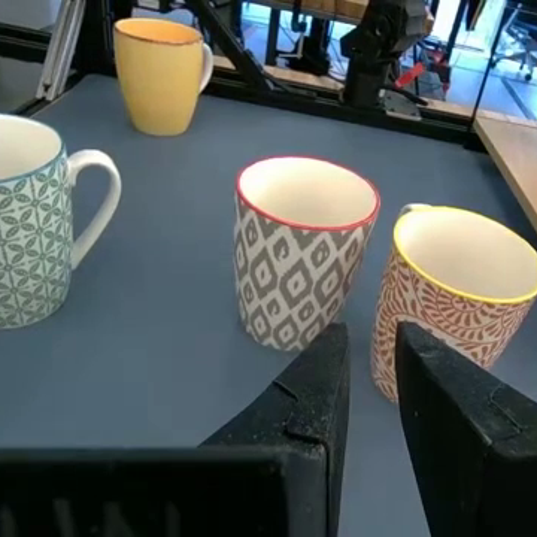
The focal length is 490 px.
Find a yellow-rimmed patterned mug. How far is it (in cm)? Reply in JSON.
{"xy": [460, 251], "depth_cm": 28.1}
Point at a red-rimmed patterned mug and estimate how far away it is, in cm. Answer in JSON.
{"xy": [306, 202], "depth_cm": 30.1}
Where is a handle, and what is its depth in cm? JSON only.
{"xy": [88, 157], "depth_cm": 27.4}
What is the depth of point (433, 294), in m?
0.233
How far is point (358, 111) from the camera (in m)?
0.657
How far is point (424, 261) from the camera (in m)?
0.275
